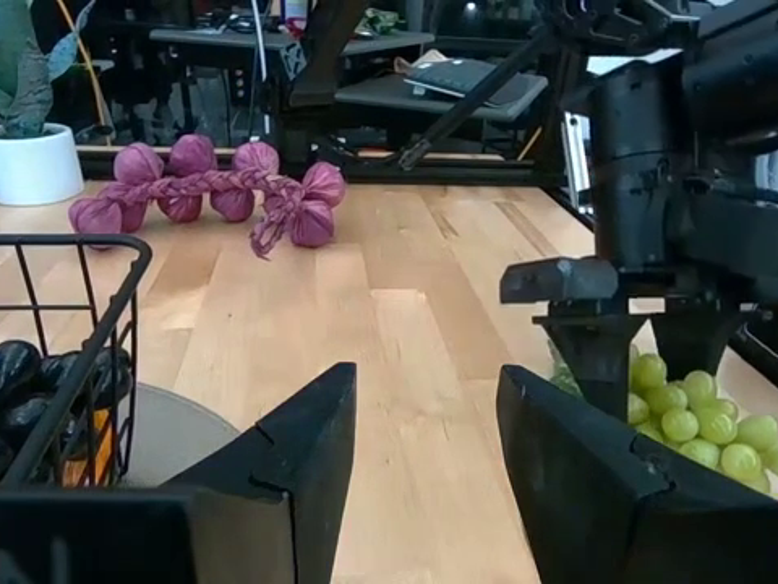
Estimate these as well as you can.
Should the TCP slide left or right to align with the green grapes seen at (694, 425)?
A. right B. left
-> A.
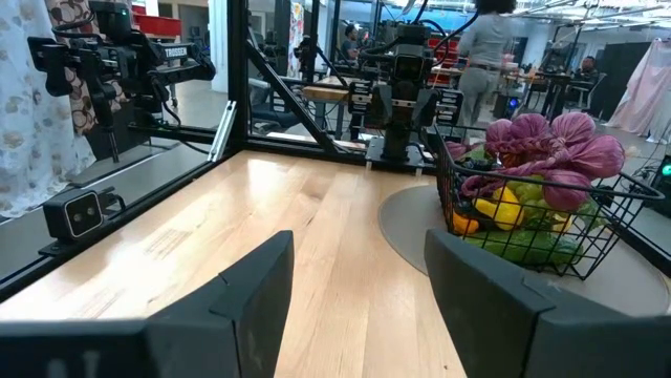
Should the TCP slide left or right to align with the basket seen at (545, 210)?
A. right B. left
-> A.
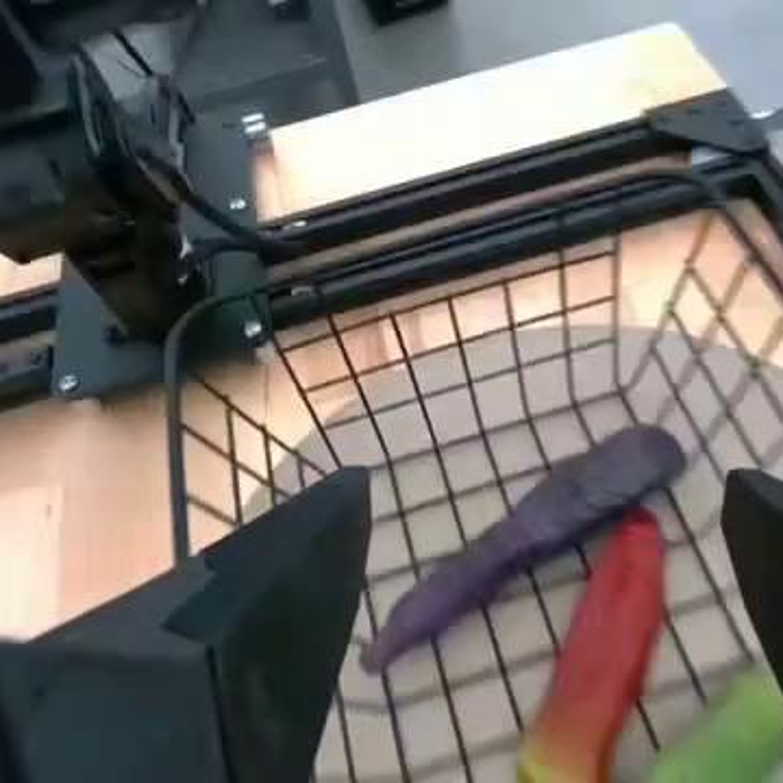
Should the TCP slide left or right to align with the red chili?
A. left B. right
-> B.
